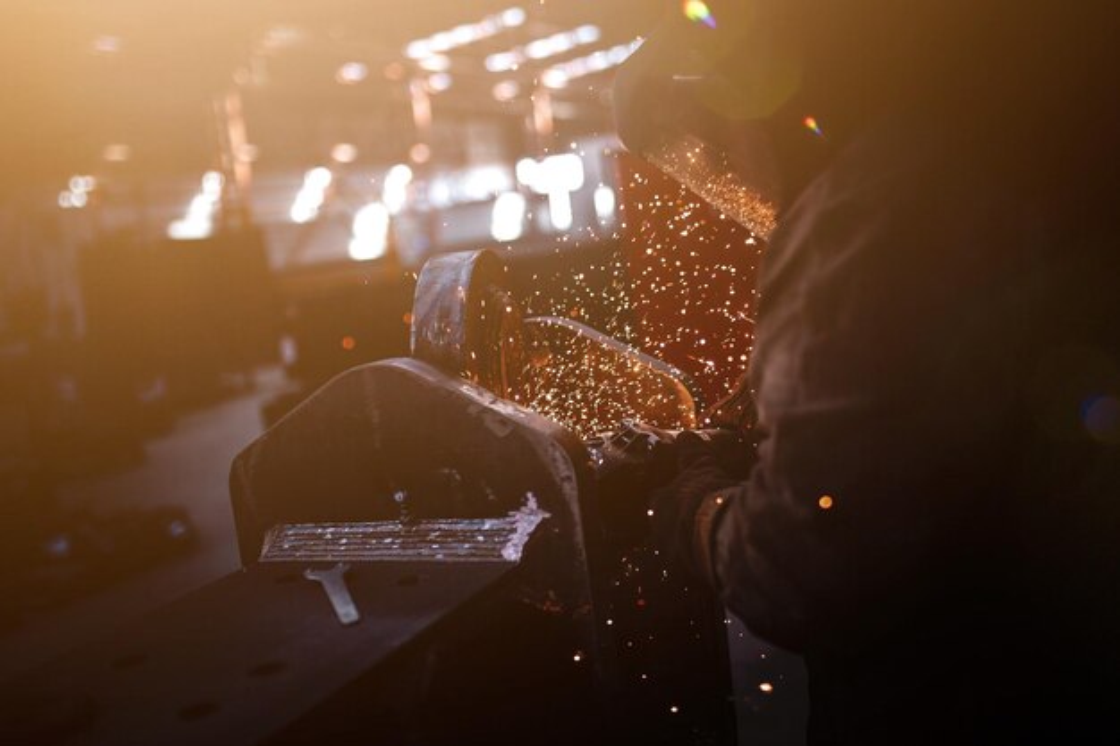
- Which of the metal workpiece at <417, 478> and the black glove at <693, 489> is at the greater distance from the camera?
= metal workpiece
